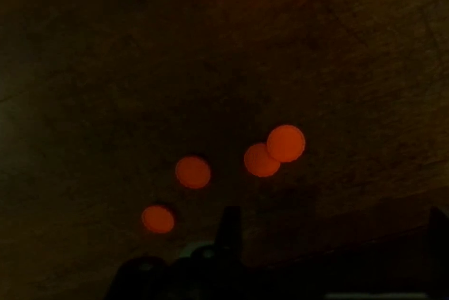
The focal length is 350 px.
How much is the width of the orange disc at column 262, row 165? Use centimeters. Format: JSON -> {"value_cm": 3.2}
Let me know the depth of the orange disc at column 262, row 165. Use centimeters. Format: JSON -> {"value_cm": 30.6}
